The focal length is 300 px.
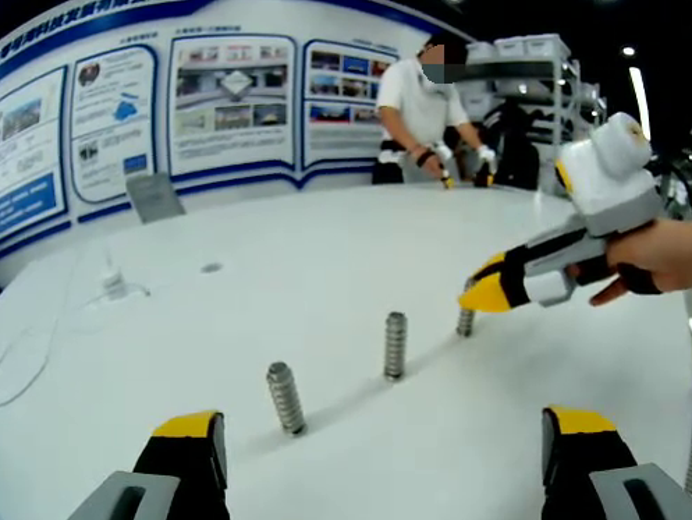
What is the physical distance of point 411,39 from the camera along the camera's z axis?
2.326 m

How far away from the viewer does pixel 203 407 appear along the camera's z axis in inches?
7.47

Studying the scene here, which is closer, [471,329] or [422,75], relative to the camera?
[471,329]

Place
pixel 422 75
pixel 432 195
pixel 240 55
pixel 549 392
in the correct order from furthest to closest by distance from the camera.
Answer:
pixel 240 55
pixel 422 75
pixel 432 195
pixel 549 392

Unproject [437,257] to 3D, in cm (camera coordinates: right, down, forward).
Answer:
(14.9, -0.5, 46.3)

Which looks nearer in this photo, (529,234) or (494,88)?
(529,234)

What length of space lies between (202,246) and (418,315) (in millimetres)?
463

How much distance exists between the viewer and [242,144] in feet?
6.449

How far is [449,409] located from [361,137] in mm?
2589

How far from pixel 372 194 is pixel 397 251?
1.983 feet

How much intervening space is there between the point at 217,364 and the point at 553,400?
0.288 metres

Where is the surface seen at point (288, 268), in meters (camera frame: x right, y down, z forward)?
(-0.086, 0.012, 0.437)

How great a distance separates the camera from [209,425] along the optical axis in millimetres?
84

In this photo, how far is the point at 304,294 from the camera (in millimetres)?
360

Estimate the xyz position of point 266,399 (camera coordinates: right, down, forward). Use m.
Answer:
(-0.063, 0.104, 0.202)

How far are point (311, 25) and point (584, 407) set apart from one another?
266.6cm

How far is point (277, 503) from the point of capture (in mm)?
122

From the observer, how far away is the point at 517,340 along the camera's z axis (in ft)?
0.814

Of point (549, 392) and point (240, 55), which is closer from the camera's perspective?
point (549, 392)

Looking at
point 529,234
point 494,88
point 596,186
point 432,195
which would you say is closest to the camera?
point 596,186

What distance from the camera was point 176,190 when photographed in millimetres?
1809

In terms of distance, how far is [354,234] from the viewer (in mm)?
587

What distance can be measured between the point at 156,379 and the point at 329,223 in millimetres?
513
